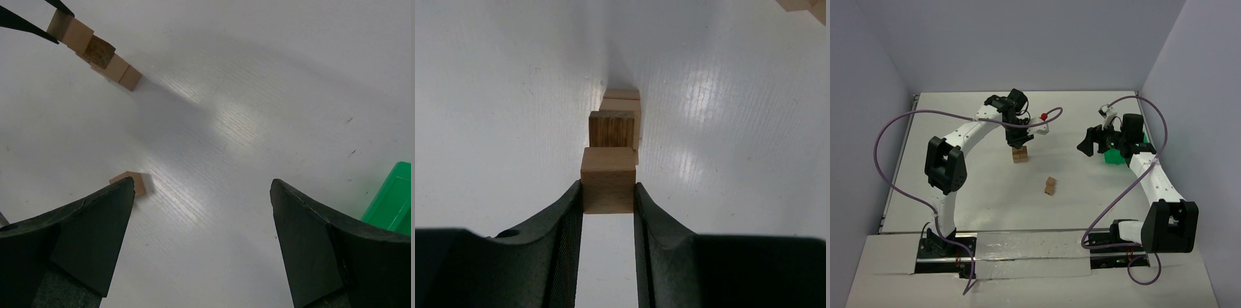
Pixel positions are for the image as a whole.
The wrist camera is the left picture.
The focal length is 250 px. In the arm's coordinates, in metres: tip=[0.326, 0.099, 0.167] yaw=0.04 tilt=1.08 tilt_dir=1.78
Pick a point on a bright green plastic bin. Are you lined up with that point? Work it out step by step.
Bright green plastic bin: at (392, 199)
Going straight down, the gripper lands at: (247, 191)
Offset right in the picture ≈ 0.135 m
Offset up in the picture ≈ -0.009 m
Picture right, in the arm's axes = (cos(yaw), sin(yaw)) = (cos(0.04), sin(0.04)) = (0.999, 0.040)
Picture up, in the arm's axes = (-sin(yaw), cos(yaw)) = (-0.040, 0.999)
Move = offset right × picture right + offset up × picture up = 0.135 × (0.999, 0.040) + (-0.009) × (-0.040, 0.999) = (0.135, -0.004) m
Target = tip + move = (0.326, 0.099) + (0.135, -0.004) = (0.461, 0.095) m
Distance to move = √(0.135² + (-0.004)²) = 0.135 m
Lined up (within 0.02 m)? 0.135 ≥ 0.02, so no
